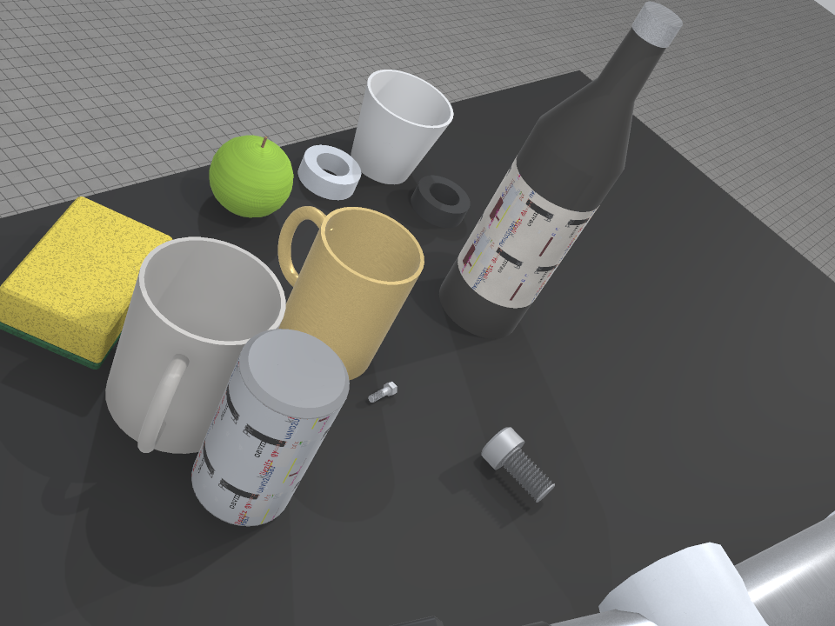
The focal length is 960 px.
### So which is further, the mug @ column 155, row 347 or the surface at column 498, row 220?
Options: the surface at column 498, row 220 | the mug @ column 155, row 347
the surface at column 498, row 220

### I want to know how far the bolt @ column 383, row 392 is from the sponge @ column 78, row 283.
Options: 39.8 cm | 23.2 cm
23.2 cm

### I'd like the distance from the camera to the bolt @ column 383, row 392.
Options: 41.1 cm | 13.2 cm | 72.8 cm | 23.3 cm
72.8 cm

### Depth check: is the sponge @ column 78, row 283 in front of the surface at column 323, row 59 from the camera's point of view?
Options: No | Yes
Yes

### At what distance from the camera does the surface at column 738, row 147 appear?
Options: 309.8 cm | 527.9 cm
309.8 cm

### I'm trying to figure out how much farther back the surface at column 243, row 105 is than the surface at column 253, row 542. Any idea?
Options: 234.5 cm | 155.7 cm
155.7 cm

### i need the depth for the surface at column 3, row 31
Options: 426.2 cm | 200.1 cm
200.1 cm

